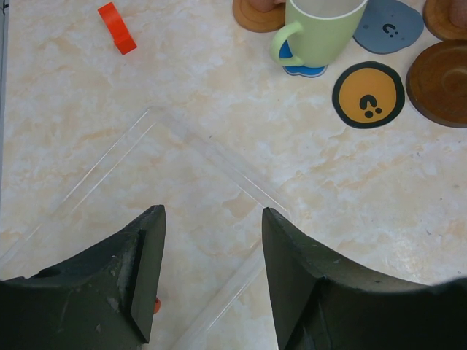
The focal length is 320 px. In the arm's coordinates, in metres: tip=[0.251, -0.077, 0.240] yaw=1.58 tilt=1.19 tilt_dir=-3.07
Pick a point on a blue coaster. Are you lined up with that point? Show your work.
Blue coaster: pixel (301, 71)
Where the gripper would land if lowered vertically: (243, 251)
Gap right in the picture ≈ 0.083 m
Gap up in the picture ≈ 0.224 m
Picture right, in the arm's axes = (cos(yaw), sin(yaw)) = (cos(1.58), sin(1.58)) = (-0.009, 1.000)
Picture up, in the arm's axes = (-sin(yaw), cos(yaw)) = (-1.000, -0.009)
Move = gap right × picture right + gap up × picture up = 0.083 × (-0.009, 1.000) + 0.224 × (-1.000, -0.009) = (-0.225, 0.081) m
Goal = tip + move = (0.251, -0.077) + (-0.225, 0.081) = (0.026, 0.004) m
Distance to move = √((-0.225)² + 0.081²) = 0.239 m
Lined up (within 0.02 m)? 0.239 ≥ 0.02, so no
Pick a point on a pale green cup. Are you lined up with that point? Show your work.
Pale green cup: pixel (322, 21)
Where the gripper would land if lowered vertically: (243, 251)
Gap right in the picture ≈ 0.092 m
Gap up in the picture ≈ 0.210 m
Picture right, in the arm's axes = (cos(yaw), sin(yaw)) = (cos(1.58), sin(1.58)) = (-0.009, 1.000)
Picture up, in the arm's axes = (-sin(yaw), cos(yaw)) = (-1.000, -0.009)
Move = gap right × picture right + gap up × picture up = 0.092 × (-0.009, 1.000) + 0.210 × (-1.000, -0.009) = (-0.211, 0.090) m
Goal = tip + move = (0.251, -0.077) + (-0.211, 0.090) = (0.040, 0.013) m
Distance to move = √((-0.211)² + 0.090²) = 0.229 m
Lined up (within 0.02 m)? 0.229 ≥ 0.02, so no
